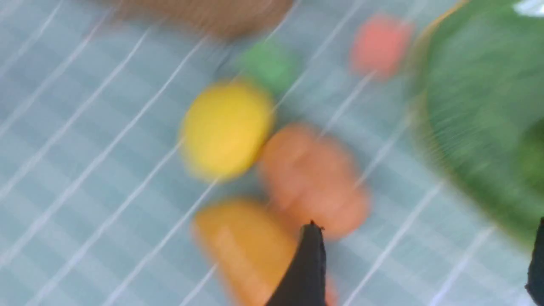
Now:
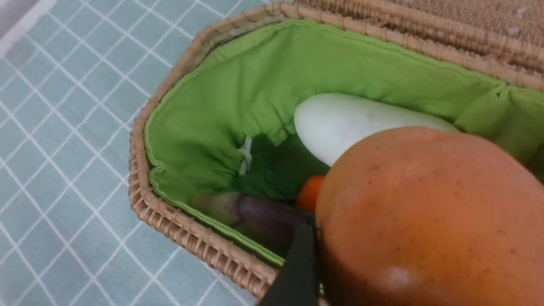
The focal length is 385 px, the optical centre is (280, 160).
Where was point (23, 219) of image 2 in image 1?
out of view
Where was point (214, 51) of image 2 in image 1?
out of view
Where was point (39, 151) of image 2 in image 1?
out of view
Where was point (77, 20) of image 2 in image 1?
out of view
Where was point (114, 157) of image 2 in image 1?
out of view
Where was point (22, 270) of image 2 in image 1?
out of view
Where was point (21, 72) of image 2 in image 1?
out of view
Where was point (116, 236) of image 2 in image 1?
out of view
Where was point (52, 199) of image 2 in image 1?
out of view
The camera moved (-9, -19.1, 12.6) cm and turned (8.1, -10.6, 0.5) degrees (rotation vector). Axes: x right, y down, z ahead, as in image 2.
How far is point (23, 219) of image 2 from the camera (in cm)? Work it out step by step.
In image 1: out of view, so can't triangulate
Depth by eye ≈ 39.3 cm
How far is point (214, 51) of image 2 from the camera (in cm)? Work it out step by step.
In image 1: out of view, so can't triangulate
Depth by eye ≈ 26.6 cm
